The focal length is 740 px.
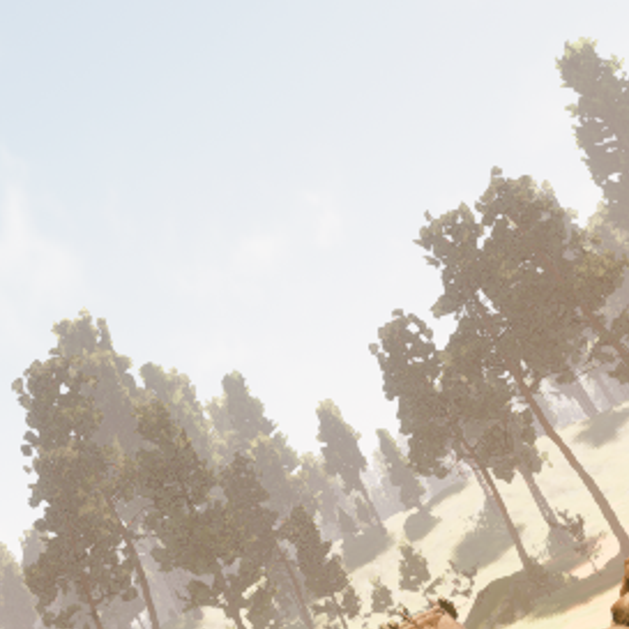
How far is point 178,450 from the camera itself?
75456 mm

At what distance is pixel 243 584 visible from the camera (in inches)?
2825

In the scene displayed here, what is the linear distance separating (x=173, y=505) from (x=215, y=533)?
6392 millimetres

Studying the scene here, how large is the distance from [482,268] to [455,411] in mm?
14548

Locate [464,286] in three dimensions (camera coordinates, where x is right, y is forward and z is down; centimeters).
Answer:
(1483, 7706, -202)

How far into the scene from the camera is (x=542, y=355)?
238 ft

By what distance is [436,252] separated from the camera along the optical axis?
244ft

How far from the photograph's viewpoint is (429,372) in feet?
240

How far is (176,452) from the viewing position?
75220mm

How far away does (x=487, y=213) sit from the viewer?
250ft

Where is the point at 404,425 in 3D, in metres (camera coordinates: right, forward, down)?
(9.00, 75.77, 11.99)

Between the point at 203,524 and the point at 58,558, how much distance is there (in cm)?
1432

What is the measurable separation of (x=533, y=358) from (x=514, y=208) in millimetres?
16165

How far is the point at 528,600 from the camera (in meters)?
59.5

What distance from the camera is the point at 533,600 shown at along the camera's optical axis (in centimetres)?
6412

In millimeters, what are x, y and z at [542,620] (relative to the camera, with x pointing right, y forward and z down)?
(16576, 52376, 22753)

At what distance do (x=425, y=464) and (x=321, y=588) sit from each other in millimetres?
16323
